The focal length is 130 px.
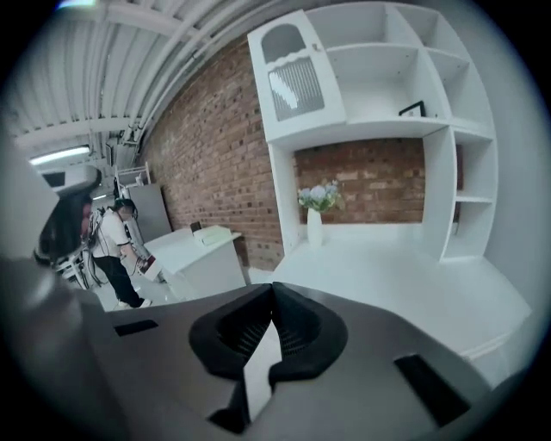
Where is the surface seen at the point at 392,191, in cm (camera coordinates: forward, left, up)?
(54.6, -62.2, 13.1)

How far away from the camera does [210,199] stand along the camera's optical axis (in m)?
1.172

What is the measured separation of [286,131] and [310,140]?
0.159m

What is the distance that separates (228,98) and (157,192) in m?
1.674

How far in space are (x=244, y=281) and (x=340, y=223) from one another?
37.19 inches

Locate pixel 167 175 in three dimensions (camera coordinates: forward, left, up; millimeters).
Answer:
(1479, 1508, 578)

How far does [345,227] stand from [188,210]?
1.650m

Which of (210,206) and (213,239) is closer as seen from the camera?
(213,239)

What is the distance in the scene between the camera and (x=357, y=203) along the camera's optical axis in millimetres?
649

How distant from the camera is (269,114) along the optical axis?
42.1cm

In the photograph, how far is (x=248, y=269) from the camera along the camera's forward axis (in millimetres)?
1192

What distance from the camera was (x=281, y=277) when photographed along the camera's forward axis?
462 mm

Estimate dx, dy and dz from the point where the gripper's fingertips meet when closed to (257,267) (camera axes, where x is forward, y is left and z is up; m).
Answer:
(1.041, 0.149, -0.418)

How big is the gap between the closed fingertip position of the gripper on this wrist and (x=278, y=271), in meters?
0.429

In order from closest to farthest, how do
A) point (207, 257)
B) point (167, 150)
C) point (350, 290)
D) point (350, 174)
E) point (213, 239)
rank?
1. point (350, 290)
2. point (350, 174)
3. point (207, 257)
4. point (213, 239)
5. point (167, 150)

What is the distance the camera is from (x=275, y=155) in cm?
50.2

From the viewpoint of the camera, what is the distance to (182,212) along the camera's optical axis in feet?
4.936

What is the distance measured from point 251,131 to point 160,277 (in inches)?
90.20

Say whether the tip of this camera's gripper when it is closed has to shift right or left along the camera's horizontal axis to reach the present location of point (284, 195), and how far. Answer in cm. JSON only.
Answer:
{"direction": "right", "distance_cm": 5.0}

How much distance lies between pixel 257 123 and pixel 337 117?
61.3 cm

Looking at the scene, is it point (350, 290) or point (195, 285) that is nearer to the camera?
point (350, 290)

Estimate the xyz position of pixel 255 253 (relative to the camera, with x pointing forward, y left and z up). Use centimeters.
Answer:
(110.8, 17.1, -32.7)

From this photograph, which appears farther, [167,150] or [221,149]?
[167,150]

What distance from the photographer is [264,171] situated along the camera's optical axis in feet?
2.775

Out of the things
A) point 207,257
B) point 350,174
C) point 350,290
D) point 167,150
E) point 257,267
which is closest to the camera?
point 350,290

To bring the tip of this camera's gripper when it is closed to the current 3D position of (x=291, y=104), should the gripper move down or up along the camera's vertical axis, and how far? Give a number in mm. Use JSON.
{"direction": "up", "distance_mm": 451}

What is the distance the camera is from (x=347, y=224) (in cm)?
70.1
